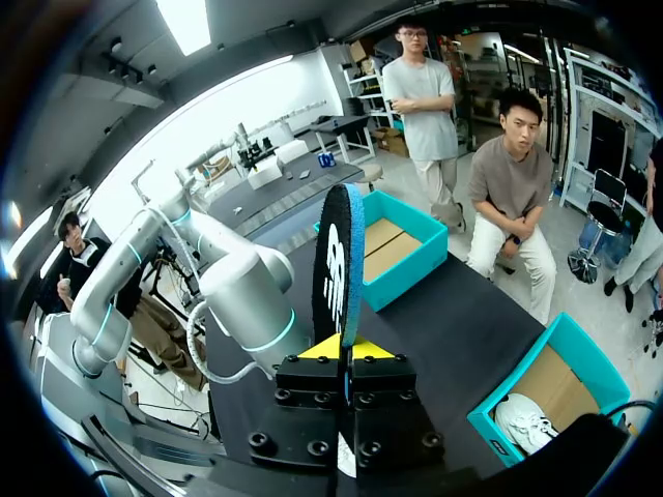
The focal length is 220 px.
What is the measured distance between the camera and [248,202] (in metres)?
1.65

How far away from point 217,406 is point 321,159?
1700 millimetres

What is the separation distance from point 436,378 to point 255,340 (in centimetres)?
43.1

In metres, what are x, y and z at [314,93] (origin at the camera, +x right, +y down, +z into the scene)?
(-0.731, -3.511, 3.753)

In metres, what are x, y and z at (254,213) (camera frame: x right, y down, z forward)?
(-0.662, -0.290, 1.421)

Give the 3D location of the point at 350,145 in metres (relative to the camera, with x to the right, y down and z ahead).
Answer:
(0.056, -2.268, 4.114)

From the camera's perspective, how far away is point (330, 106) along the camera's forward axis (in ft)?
13.32

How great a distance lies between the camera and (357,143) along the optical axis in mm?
3792

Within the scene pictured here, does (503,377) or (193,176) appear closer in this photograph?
(503,377)

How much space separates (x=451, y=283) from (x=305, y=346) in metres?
0.50

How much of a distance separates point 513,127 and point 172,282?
439.4 cm

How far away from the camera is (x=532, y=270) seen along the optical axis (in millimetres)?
894

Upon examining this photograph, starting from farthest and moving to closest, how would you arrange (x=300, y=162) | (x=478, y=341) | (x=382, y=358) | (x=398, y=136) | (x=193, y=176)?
1. (x=398, y=136)
2. (x=300, y=162)
3. (x=193, y=176)
4. (x=478, y=341)
5. (x=382, y=358)

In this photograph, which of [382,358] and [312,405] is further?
[382,358]

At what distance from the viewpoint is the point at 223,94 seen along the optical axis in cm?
290.7

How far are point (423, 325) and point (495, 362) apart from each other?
234 mm

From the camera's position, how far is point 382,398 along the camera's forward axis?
69 millimetres

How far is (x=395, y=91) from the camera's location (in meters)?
1.03

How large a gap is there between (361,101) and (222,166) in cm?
317.4

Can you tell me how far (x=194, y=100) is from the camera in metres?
2.65

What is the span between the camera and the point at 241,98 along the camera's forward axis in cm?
315.0

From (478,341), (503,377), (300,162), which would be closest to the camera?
(503,377)
